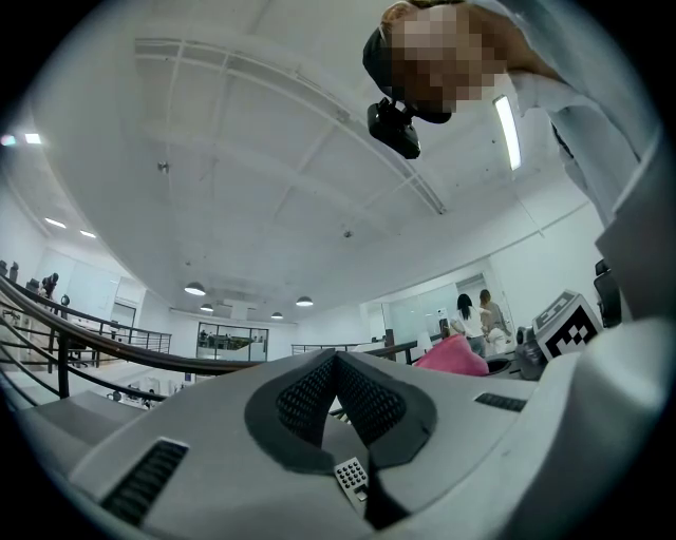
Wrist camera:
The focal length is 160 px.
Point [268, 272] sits 198.2 in from the camera.
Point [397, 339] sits 200.8 in from the camera.
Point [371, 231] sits 147.0 in from the camera.
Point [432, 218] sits 120.3 in from the camera.
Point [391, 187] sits 103.4 in from the camera.
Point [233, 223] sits 120.3 in from the camera.
